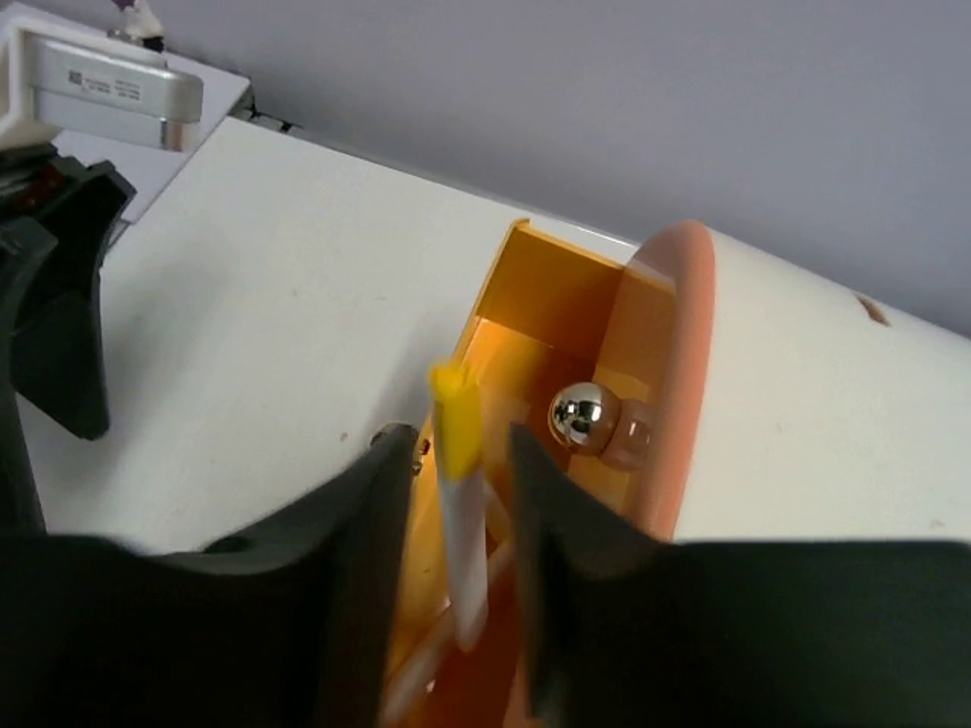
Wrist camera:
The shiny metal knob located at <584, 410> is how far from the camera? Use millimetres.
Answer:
I'd estimate 180 millimetres.
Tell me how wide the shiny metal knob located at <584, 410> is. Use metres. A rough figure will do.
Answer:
Approximately 0.02 metres.
